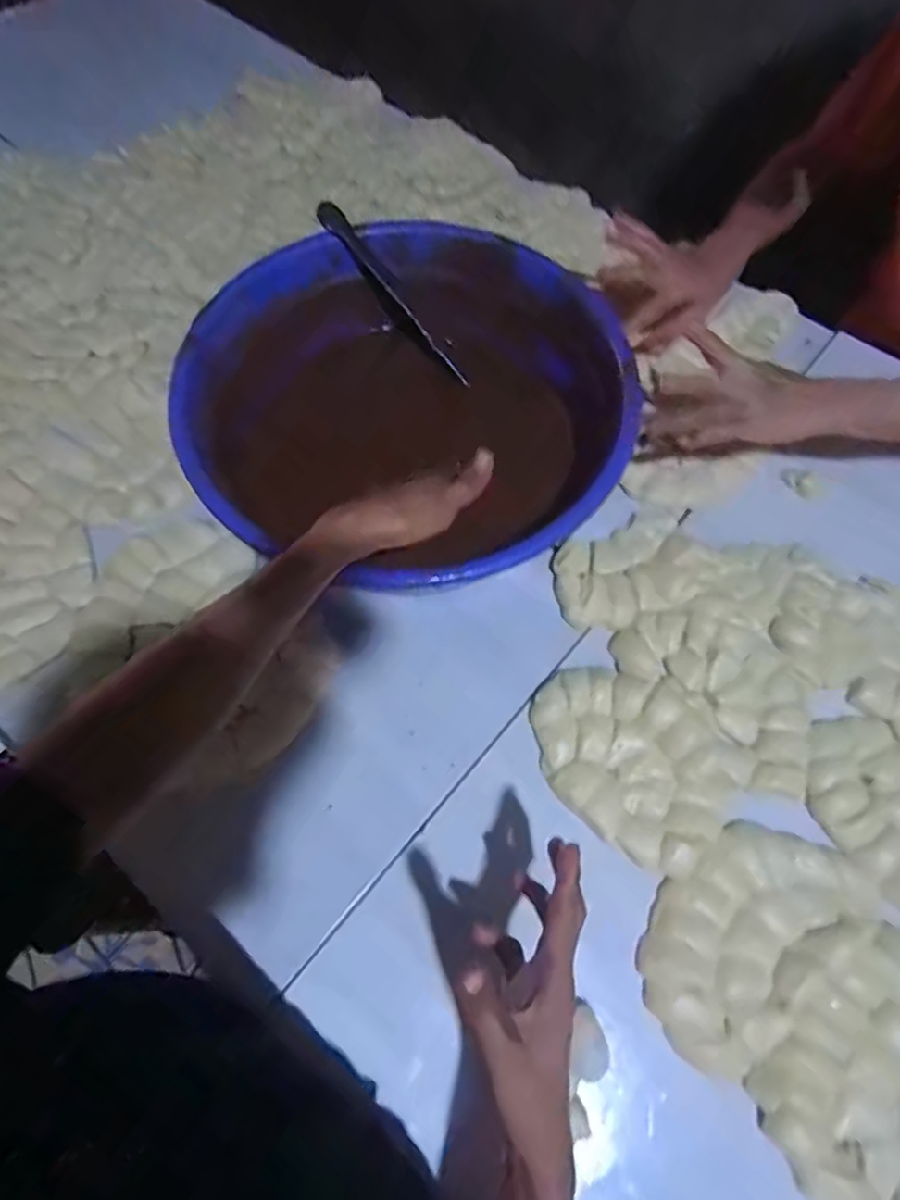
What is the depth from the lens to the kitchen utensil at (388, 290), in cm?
68.9
